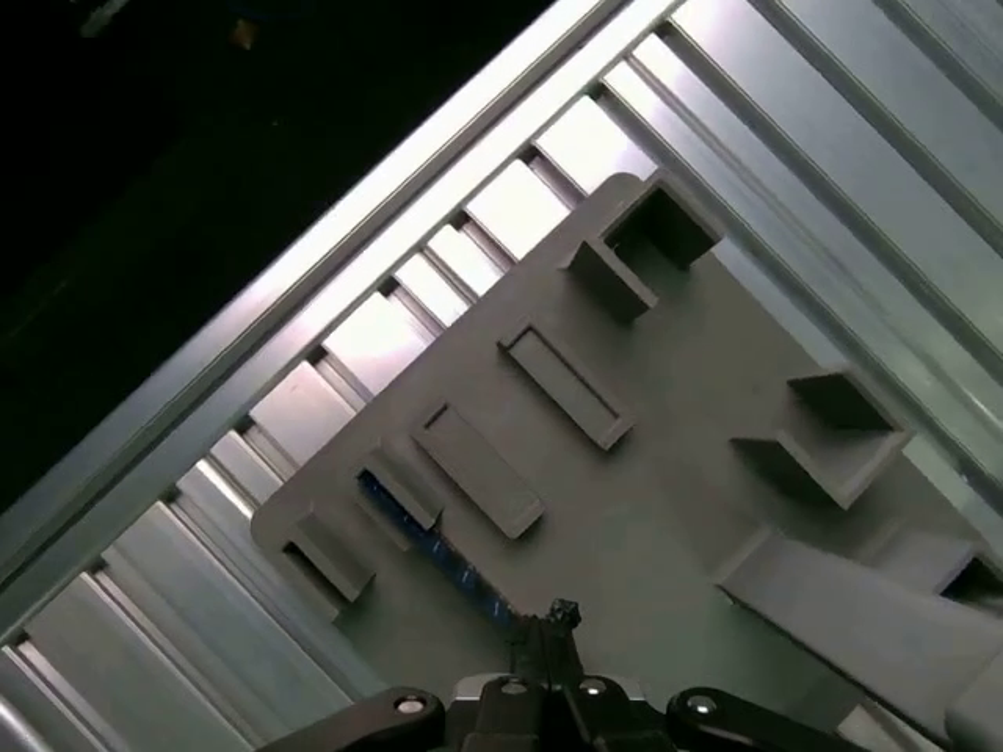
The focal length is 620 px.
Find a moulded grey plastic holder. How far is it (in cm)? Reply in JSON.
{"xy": [837, 439], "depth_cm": 23.2}
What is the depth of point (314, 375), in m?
0.24
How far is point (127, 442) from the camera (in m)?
0.24
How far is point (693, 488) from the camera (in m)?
0.24
